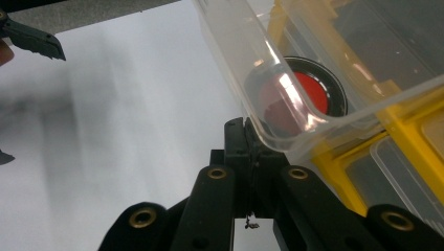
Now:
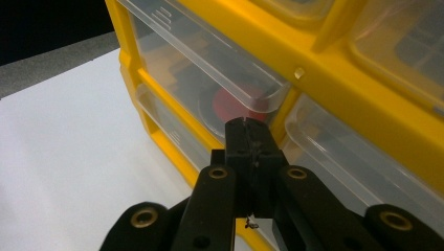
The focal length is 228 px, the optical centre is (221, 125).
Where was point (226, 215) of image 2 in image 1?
on the gripper
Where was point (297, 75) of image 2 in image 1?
moved
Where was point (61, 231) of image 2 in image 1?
[179, 132]
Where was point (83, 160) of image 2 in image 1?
[201, 80]
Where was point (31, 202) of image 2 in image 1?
[159, 102]
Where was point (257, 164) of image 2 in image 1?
on the gripper
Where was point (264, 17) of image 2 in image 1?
out of view
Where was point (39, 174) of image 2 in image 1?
[166, 81]
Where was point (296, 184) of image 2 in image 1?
on the gripper
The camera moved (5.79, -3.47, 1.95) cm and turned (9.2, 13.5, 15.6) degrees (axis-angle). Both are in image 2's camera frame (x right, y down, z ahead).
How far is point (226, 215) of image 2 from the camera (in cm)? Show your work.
In image 1: it moves with the camera, so can't triangulate
Estimated depth: about 5.7 cm
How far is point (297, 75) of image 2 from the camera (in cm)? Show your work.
In image 1: it moved, so can't triangulate
Estimated depth: about 6.5 cm
